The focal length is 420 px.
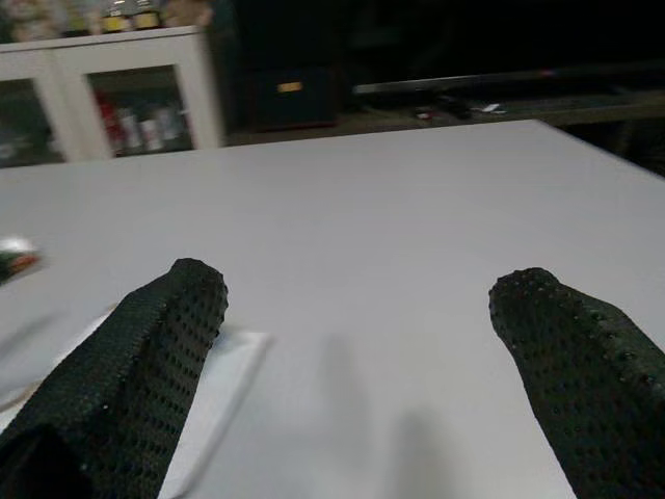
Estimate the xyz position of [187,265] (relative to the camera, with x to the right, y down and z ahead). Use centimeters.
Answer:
(-3.3, 0.5, 9.4)

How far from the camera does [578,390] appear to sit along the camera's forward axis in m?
0.073

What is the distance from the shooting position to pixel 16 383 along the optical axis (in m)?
0.234

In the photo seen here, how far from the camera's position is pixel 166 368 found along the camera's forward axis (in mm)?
72

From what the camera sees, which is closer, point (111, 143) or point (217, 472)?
point (217, 472)

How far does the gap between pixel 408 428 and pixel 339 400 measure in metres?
0.036

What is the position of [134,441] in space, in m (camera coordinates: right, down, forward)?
(-0.030, 0.030, 0.063)

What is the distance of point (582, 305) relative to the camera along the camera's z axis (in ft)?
0.250

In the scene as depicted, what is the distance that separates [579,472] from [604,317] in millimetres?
27

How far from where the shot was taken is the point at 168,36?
963mm

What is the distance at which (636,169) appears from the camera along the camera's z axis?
0.436m

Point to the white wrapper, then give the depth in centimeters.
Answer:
[217, 395], 21.4 centimeters

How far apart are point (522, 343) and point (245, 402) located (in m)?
0.155

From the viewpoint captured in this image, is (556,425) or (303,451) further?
(303,451)

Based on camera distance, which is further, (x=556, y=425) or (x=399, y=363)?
(x=399, y=363)

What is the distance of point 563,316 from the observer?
0.078m

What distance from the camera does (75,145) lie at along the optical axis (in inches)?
42.49

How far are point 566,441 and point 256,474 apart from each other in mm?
137
